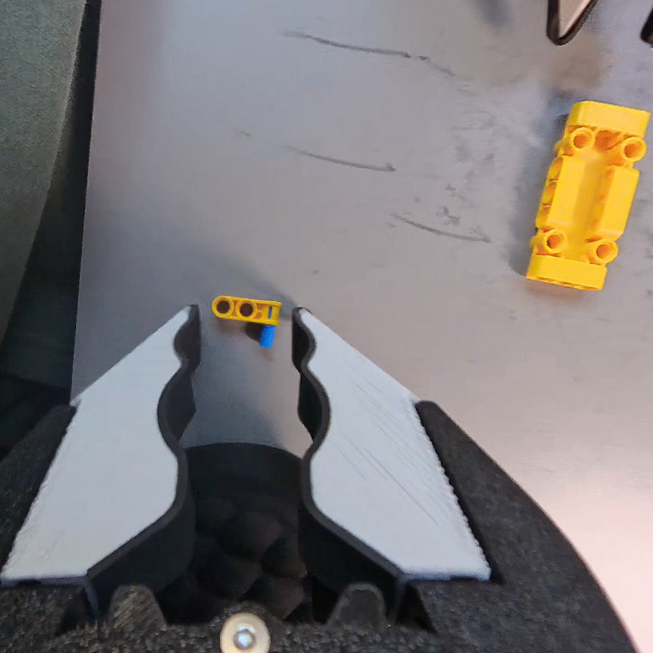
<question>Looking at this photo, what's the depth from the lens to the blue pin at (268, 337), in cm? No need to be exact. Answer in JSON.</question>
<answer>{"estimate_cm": 15}</answer>
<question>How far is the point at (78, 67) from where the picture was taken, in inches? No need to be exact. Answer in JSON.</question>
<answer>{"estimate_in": 6}</answer>
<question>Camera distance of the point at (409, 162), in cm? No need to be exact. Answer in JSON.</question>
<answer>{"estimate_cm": 16}</answer>
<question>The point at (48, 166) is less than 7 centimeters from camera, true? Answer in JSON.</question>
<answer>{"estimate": false}</answer>
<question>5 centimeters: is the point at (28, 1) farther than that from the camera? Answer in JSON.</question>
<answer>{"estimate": true}</answer>
